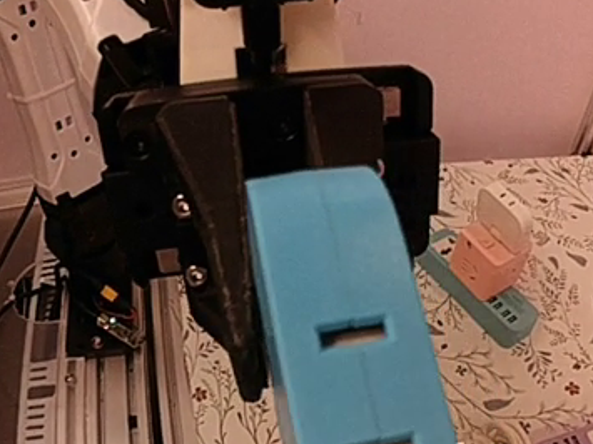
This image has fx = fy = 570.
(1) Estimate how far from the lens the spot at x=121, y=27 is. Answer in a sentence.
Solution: The image puts the spot at x=121, y=27 at a depth of 288 mm.
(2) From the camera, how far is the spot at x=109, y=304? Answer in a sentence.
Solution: The depth at the spot at x=109, y=304 is 558 mm.
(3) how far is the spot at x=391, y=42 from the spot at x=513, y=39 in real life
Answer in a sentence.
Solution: The spot at x=391, y=42 lies at a distance from the spot at x=513, y=39 of about 188 mm.
